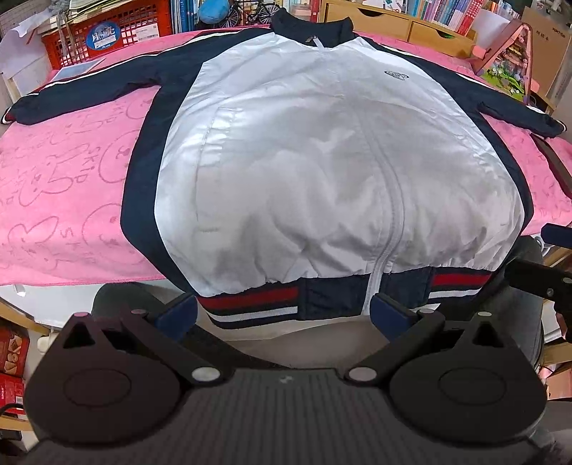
Going straight from the pink towel seen at <64, 200> to the jacket seen at <321, 161> covers 245mm.
From the look of it, point <382, 28> is 513mm from the camera.
Between point <92, 230> and point <447, 266>, the nearer to the camera turns out to be point <92, 230>.
